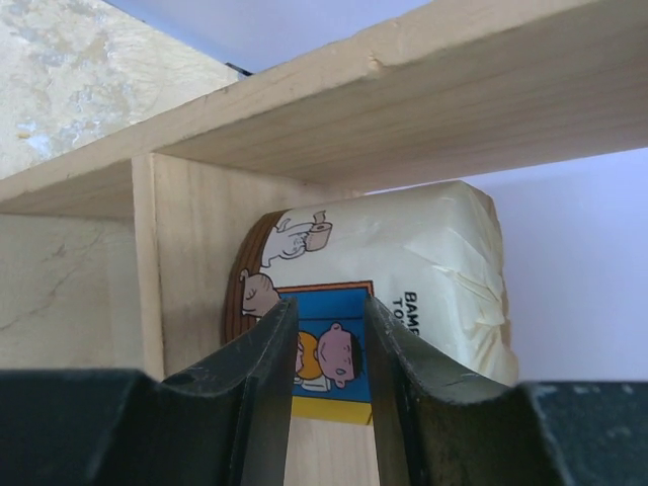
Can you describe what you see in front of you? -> I see a light wooden shelf unit, tilted in my view, with a cream-coloured wrapped package in one of its compartments. The package is printed with cartoon figures and a blue panel. My two dark gripper fingers are in front of it, and there is a pale, plain surface behind the shelf.
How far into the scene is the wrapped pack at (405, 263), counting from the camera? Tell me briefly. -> About 15.1 cm.
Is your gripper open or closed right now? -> My gripper is open, with a gap between its two fingers.
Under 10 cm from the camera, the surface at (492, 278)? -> nope
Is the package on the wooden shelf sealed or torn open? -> It looks sealed.
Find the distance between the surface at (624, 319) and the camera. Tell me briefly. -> Depth: 34.8 cm.
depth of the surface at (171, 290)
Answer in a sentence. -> The depth is 17.3 cm.
